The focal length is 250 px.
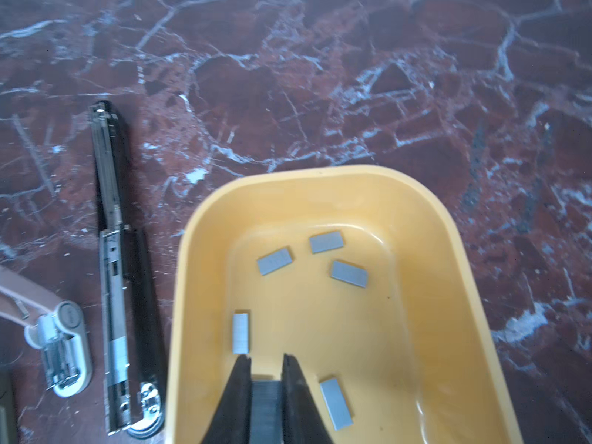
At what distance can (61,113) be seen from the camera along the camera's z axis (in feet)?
0.873

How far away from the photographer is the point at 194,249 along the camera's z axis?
0.510 ft

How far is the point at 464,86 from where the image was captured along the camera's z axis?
27.4 cm

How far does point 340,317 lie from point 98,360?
20.0 cm

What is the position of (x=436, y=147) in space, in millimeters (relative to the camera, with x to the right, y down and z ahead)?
(127, -64, 251)

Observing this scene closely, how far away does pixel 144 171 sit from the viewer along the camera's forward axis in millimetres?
242

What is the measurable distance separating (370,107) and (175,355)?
263mm

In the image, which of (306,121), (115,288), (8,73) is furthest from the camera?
(8,73)

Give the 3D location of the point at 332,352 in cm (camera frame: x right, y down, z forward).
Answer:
(2.6, 9.0, 18.9)

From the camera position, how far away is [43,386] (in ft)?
0.585

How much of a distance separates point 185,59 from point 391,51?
238mm

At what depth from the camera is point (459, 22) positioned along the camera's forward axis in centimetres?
30.2

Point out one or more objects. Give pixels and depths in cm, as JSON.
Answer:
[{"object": "long black stapler", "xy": [117, 276], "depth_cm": 18.0}, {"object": "yellow tray", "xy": [301, 177], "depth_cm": 16.6}]

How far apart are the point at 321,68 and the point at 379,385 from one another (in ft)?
0.936

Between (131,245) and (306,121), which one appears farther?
(306,121)

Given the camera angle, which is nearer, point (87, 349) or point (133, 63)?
point (87, 349)

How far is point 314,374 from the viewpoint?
184 mm

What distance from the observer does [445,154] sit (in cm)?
24.9
